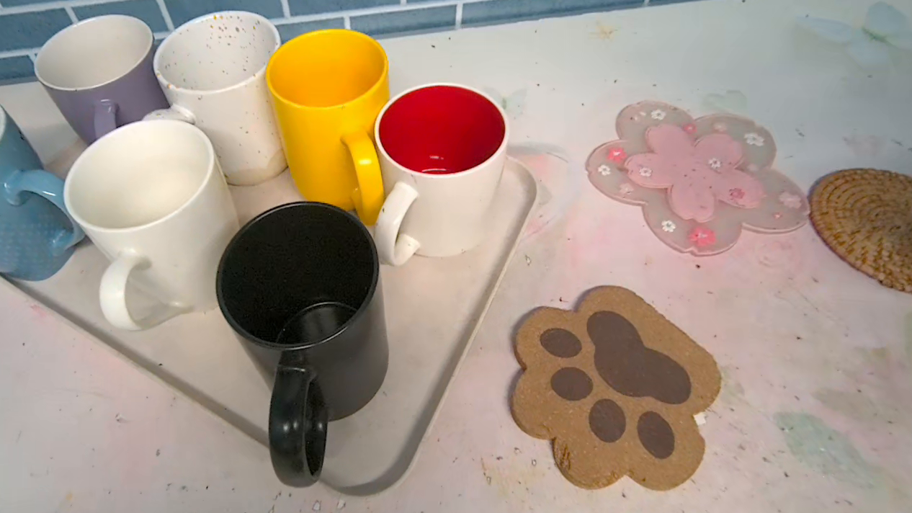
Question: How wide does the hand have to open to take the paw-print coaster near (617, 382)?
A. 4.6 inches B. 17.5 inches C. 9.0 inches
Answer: A. 4.6 inches

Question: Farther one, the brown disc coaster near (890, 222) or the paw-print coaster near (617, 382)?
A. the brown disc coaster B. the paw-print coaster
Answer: A. the brown disc coaster

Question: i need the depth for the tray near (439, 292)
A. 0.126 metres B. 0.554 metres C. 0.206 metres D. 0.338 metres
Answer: D. 0.338 metres

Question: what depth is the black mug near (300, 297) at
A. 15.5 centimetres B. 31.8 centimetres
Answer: B. 31.8 centimetres

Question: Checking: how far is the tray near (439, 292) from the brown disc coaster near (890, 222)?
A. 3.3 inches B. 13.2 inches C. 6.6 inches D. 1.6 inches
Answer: B. 13.2 inches

